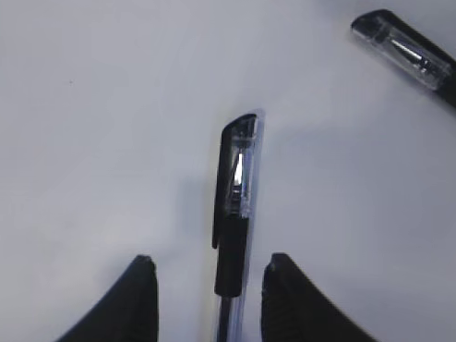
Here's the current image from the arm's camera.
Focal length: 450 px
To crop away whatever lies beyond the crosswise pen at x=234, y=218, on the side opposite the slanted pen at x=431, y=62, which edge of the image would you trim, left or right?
Left.
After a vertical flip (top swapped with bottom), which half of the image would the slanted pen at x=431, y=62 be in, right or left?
Right.
